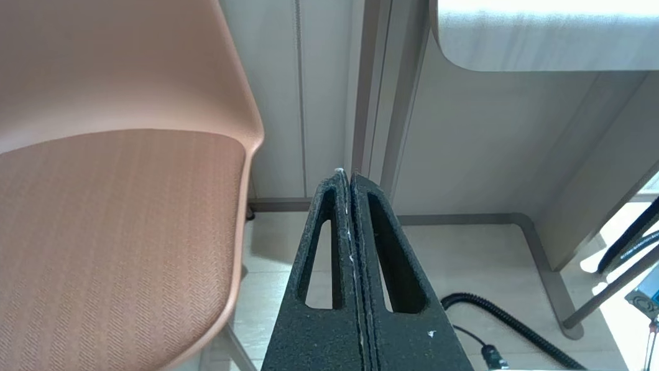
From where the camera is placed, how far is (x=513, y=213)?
1063mm

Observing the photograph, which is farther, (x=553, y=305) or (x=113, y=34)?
(x=553, y=305)

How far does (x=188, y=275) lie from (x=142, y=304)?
0.166 feet

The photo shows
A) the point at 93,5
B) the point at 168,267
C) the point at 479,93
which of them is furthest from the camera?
the point at 479,93

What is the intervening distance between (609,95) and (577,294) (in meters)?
0.455

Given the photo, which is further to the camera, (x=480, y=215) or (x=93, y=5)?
(x=480, y=215)

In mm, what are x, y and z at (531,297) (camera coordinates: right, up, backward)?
(462, -256, -936)

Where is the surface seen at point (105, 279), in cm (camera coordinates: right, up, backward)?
(-22.8, -9.6, -39.9)

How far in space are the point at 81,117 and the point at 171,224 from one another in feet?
0.834

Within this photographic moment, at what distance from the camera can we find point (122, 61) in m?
0.520

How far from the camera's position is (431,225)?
3.465ft

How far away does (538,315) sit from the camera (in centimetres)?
90.7

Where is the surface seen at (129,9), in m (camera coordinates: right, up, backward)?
(-0.240, 0.210, -0.478)

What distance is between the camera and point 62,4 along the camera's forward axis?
1.524ft

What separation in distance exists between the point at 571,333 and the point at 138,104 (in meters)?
0.956

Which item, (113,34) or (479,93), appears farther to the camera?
(479,93)

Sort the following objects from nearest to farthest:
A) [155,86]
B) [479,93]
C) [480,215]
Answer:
[155,86]
[479,93]
[480,215]

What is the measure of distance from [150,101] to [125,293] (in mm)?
287

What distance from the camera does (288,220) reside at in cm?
105.5

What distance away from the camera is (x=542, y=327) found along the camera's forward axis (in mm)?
890

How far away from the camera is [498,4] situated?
0.320m

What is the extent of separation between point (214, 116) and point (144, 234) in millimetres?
210

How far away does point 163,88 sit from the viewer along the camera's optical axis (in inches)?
21.70
